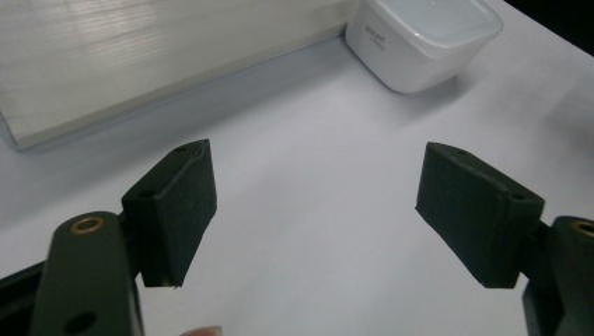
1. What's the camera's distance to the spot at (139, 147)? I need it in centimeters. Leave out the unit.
21.5
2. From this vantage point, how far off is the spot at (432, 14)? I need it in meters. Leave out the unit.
0.265
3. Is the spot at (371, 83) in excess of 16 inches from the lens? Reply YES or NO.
NO
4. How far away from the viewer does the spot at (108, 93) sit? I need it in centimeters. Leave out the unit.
21.6
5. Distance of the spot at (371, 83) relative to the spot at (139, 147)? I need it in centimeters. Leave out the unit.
21.9
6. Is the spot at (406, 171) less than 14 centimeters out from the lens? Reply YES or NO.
NO
